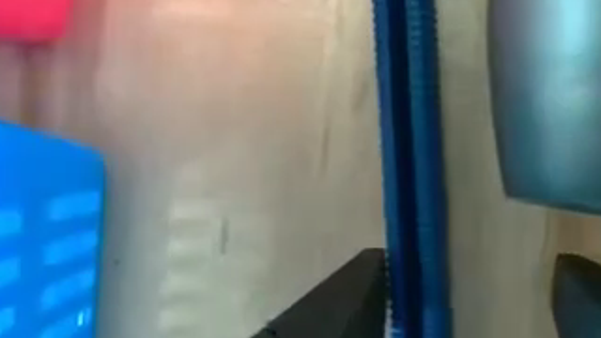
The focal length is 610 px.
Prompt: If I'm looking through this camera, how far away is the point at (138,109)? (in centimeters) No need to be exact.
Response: Depth: 13 cm.

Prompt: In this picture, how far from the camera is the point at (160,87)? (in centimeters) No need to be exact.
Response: About 13 cm.

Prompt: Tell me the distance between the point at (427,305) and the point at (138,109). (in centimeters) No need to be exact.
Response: Straight line: 7 cm.

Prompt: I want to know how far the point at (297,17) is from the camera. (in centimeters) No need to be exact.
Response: Maybe 12 cm.

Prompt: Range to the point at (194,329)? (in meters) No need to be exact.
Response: Somewhere near 0.12 m.

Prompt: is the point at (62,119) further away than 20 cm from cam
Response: No.

